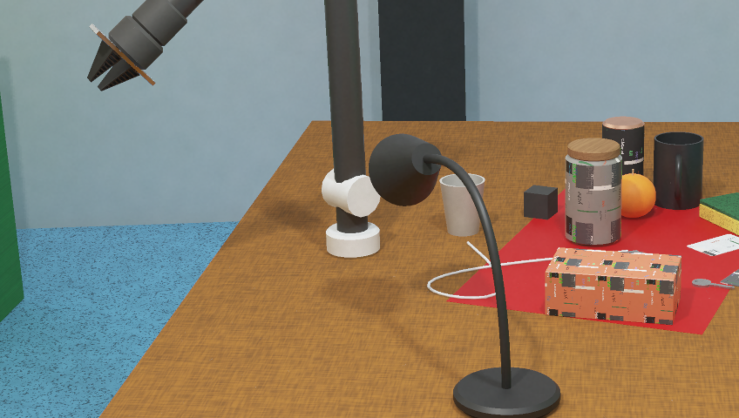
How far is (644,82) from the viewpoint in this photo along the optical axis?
4.61m

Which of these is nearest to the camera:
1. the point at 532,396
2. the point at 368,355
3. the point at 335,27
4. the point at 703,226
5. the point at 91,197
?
the point at 532,396

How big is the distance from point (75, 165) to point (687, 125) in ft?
7.81

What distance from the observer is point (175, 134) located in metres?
4.67

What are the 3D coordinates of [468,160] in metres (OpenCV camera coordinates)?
(0.174, -0.085, 2.687)

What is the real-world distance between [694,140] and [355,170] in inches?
22.55

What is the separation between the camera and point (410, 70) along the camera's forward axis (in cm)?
431.1

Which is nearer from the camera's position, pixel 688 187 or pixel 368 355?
pixel 368 355

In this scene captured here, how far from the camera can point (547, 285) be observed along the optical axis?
1.99 meters

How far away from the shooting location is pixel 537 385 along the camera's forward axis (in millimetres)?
1756

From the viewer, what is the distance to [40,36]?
15.006 ft

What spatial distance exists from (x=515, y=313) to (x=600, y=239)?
0.28 m

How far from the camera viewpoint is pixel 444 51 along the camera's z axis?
14.038ft

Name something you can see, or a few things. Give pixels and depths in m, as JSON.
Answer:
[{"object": "block", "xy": [540, 202], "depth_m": 2.362}, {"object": "box", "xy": [613, 286], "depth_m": 1.959}]

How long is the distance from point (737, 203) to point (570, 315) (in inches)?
18.27

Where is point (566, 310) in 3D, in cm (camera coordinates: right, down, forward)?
(25.5, 13.2, 198.9)

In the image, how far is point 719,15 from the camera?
14.925 ft

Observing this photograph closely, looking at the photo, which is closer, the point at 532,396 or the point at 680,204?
the point at 532,396
